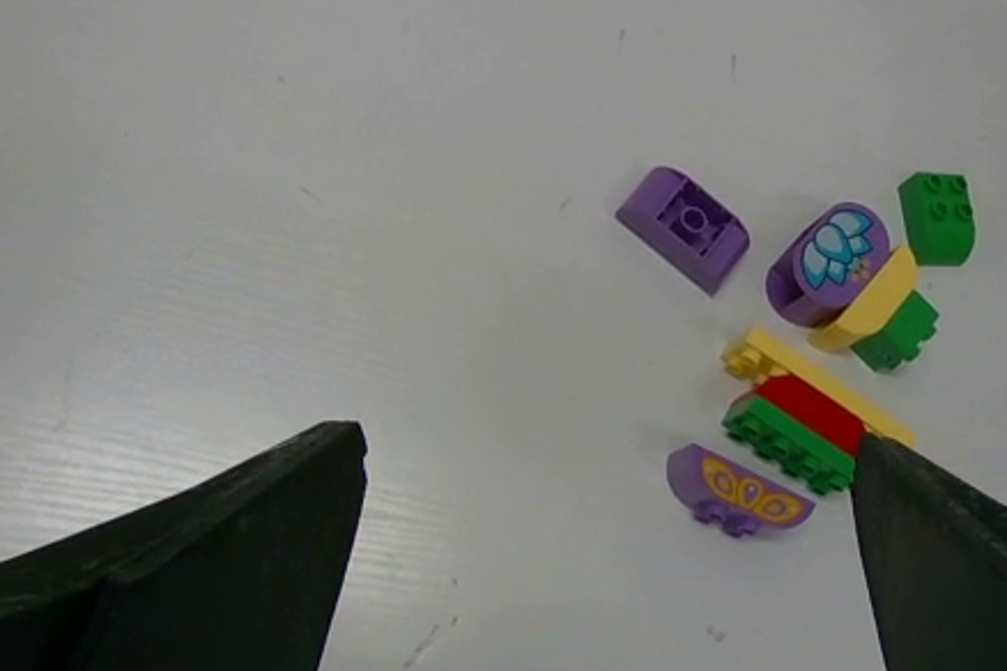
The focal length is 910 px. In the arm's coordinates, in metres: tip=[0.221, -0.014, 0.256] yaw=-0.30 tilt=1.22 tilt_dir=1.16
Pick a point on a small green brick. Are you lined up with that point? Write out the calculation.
Small green brick: at (932, 196)
Where the gripper would land if it went straight down: (437, 568)
Error right in the picture ≈ 0.243 m
Error up in the picture ≈ 0.203 m
Picture right, in the arm's axes = (cos(yaw), sin(yaw)) = (cos(-0.30), sin(-0.30)) = (0.955, -0.296)
Picture up, in the arm's axes = (-sin(yaw), cos(yaw)) = (0.296, 0.955)
Move = error right × picture right + error up × picture up = 0.243 × (0.955, -0.296) + 0.203 × (0.296, 0.955) = (0.292, 0.122) m
Goal = tip + move = (0.221, -0.014) + (0.292, 0.122) = (0.513, 0.108) m
Distance to move = √(0.292² + 0.122²) = 0.316 m
Lined up (within 0.02 m)? 0.316 ≥ 0.02, so no
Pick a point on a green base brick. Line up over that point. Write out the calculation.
Green base brick: at (897, 341)
Where the gripper would land if it went straight down: (437, 568)
Error right in the picture ≈ 0.207 m
Error up in the picture ≈ 0.113 m
Picture right, in the arm's axes = (cos(yaw), sin(yaw)) = (cos(-0.30), sin(-0.30)) = (0.955, -0.296)
Picture up, in the arm's axes = (-sin(yaw), cos(yaw)) = (0.296, 0.955)
Move = error right × picture right + error up × picture up = 0.207 × (0.955, -0.296) + 0.113 × (0.296, 0.955) = (0.231, 0.047) m
Goal = tip + move = (0.221, -0.014) + (0.231, 0.047) = (0.452, 0.033) m
Distance to move = √(0.231² + 0.047²) = 0.236 m
Lined up already (within 0.02 m)? 0.236 ≥ 0.02, so no
